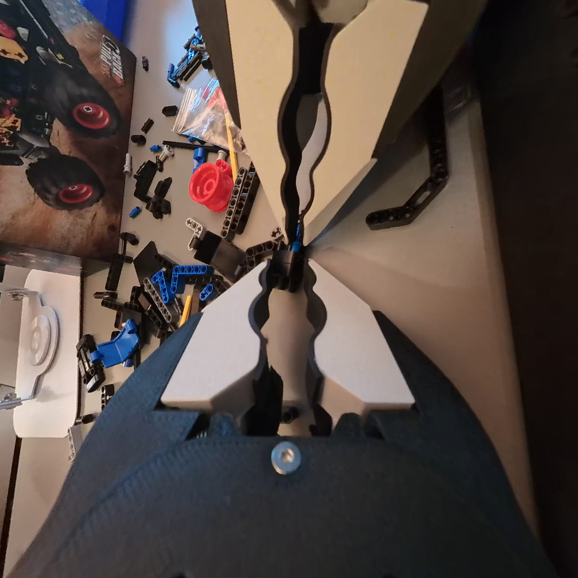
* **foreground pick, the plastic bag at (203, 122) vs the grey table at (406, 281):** the grey table
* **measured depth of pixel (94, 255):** 24.2 centimetres
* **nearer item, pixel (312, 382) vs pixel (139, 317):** pixel (312, 382)
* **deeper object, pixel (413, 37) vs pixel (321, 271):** pixel (321, 271)
